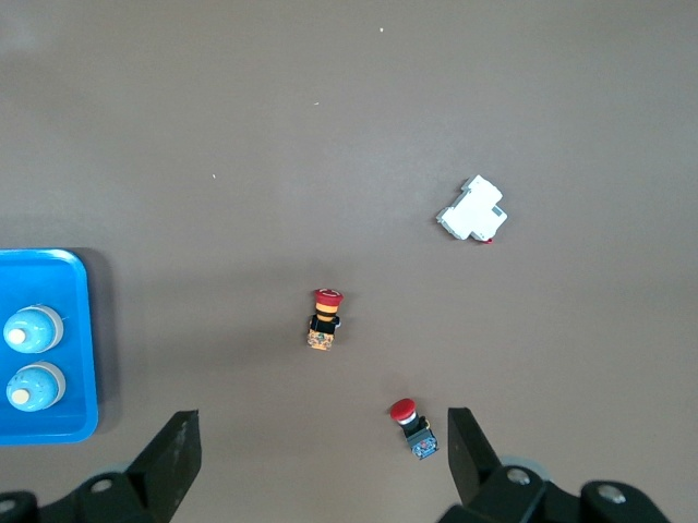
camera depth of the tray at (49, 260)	56.4 centimeters.
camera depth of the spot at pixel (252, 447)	60.5 centimeters.
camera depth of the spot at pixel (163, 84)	54.8 centimeters.
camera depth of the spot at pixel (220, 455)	60.5 centimeters.
